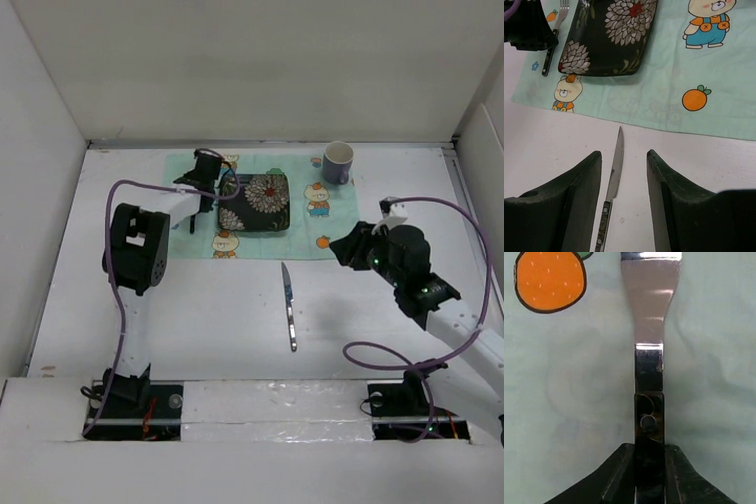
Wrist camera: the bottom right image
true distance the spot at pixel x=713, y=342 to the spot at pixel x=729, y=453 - 4.5 centimeters
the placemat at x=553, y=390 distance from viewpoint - 16.4 centimeters
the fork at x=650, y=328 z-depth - 14.1 centimeters
